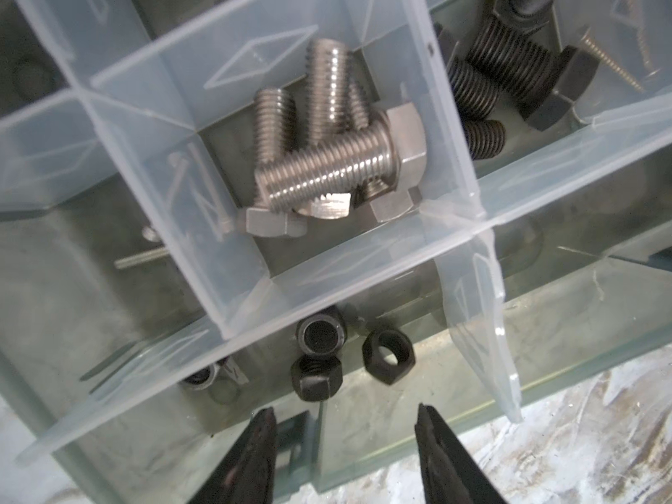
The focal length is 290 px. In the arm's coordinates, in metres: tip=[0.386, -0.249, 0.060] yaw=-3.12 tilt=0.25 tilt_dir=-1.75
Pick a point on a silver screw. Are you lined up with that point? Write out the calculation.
Silver screw: at (585, 40)
Where the gripper would land: (342, 367)
Error right in the picture ≈ 0.087 m
Error up in the picture ≈ 0.121 m
Picture right, in the arm's axes = (cos(yaw), sin(yaw)) = (cos(-3.12), sin(-3.12)) = (-1.000, -0.022)
Picture up, in the arm's axes = (-sin(yaw), cos(yaw)) = (0.022, -1.000)
Move = error right × picture right + error up × picture up = 0.087 × (-1.000, -0.022) + 0.121 × (0.022, -1.000) = (-0.084, -0.123) m
New position = tip + move = (0.386, -0.249) + (-0.084, -0.123) = (0.302, -0.372) m
Distance to move = √((-0.084)² + (-0.123)²) = 0.149 m
Lined up (within 0.02 m)? 0.149 ≥ 0.02, so no
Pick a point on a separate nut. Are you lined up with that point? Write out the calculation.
Separate nut: at (389, 338)
Where the gripper would land: (342, 367)
Error right in the picture ≈ 0.022 m
Error up in the picture ≈ 0.011 m
Picture right, in the arm's axes = (cos(yaw), sin(yaw)) = (cos(-3.12), sin(-3.12)) = (-1.000, -0.022)
Picture up, in the arm's axes = (-sin(yaw), cos(yaw)) = (0.022, -1.000)
Move = error right × picture right + error up × picture up = 0.022 × (-1.000, -0.022) + 0.011 × (0.022, -1.000) = (-0.022, -0.011) m
New position = tip + move = (0.386, -0.249) + (-0.022, -0.011) = (0.364, -0.260) m
Distance to move = √((-0.022)² + (-0.011)²) = 0.025 m
Lined up (within 0.02 m)? 0.025 ≥ 0.02, so no
